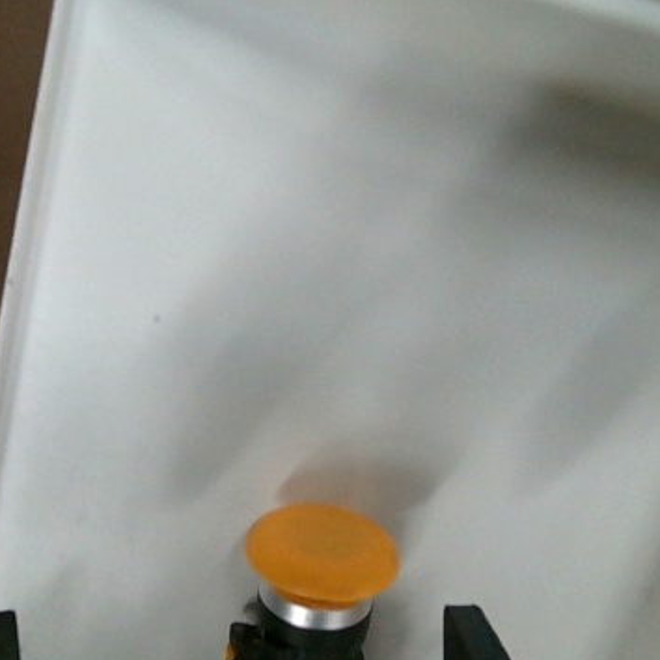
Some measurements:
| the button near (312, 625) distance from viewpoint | 184 millimetres |
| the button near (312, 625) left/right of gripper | right |
